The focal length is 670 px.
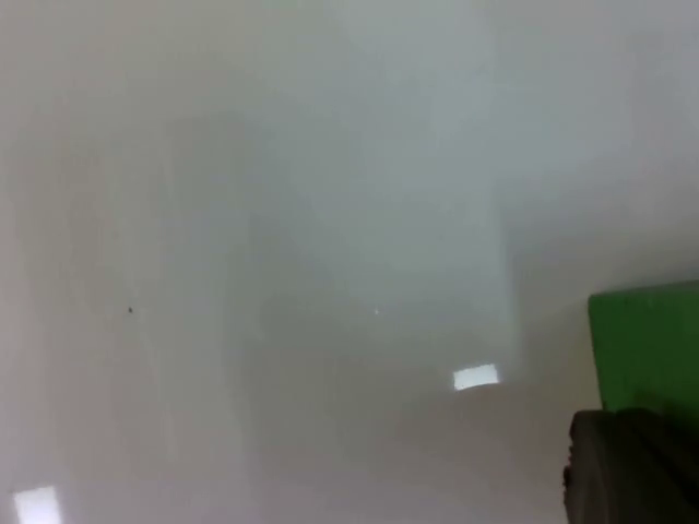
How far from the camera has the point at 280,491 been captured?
5.38 inches

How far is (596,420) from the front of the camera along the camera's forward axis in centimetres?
11.2

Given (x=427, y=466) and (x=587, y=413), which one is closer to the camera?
(x=587, y=413)

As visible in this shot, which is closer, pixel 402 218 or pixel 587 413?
pixel 587 413

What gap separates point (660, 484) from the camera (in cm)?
9.1

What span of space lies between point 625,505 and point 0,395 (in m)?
0.112

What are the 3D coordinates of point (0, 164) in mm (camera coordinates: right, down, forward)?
(-70, -22, 134)

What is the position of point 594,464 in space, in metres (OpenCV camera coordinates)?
(0.037, 0.029, 0.103)

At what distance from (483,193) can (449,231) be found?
0.011 m

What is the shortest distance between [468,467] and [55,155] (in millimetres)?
106

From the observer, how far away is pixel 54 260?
13.4 cm

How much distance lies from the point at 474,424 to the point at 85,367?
0.263 feet

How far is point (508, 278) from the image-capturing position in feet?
0.478

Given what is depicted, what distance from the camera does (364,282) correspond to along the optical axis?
141 millimetres

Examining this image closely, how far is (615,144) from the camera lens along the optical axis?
0.150 m

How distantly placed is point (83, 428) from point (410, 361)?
67 mm

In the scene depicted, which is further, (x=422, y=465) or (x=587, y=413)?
(x=422, y=465)

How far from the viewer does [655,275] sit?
0.491ft

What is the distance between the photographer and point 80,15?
138 millimetres

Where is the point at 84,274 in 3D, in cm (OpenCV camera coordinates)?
(-5.3, 0.0, 13.4)

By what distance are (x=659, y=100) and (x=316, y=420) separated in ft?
0.342
